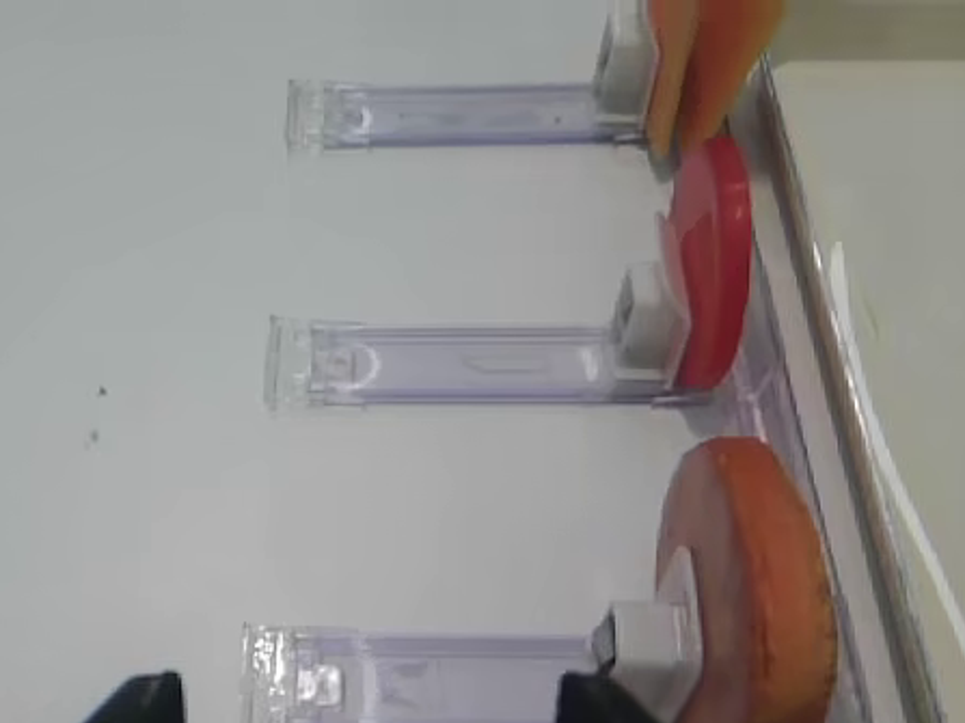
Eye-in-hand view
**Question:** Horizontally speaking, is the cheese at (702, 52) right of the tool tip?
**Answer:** yes

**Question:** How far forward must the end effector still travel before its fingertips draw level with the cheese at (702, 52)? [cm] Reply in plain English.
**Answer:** It's 32.1 cm.

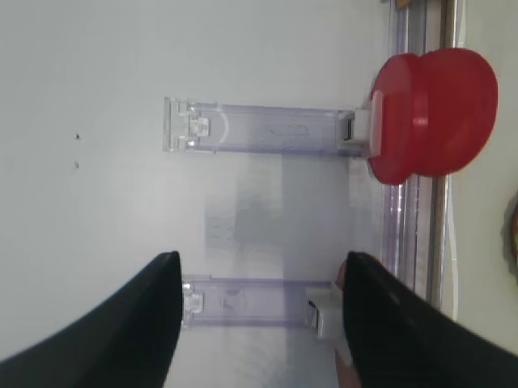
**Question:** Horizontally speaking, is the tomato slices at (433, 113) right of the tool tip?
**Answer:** yes

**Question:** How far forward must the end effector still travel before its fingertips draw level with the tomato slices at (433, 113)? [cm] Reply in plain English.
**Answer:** It's 13.6 cm.

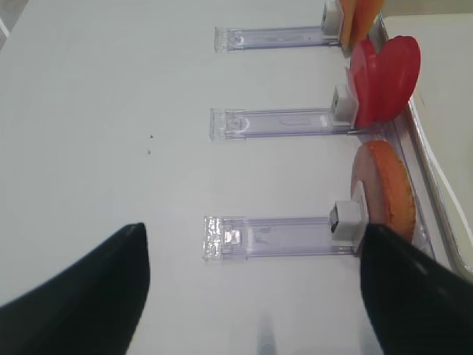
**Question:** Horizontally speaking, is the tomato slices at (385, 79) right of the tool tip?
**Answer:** yes

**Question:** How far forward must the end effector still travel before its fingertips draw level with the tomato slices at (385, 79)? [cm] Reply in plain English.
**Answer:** It's 24.7 cm.

